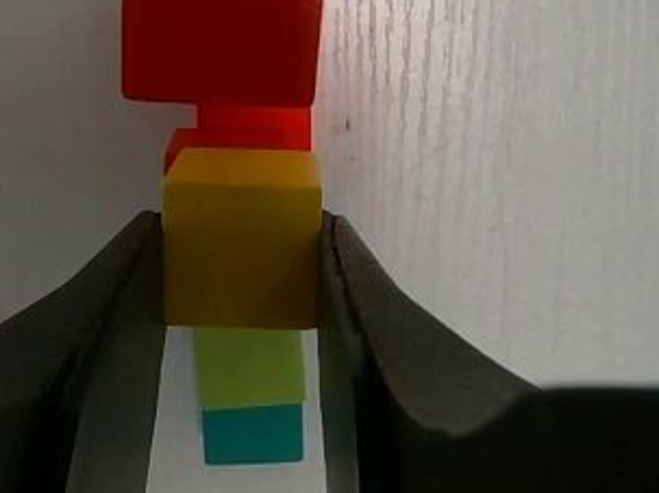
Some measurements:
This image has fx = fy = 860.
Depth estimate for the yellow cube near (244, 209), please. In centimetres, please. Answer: I'd estimate 13.3 centimetres.
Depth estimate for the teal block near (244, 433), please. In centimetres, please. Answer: I'd estimate 21.1 centimetres.
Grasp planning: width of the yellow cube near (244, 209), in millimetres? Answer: 24 millimetres, roughly.
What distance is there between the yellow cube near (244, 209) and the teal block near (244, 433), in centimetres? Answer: It's about 10.0 centimetres.
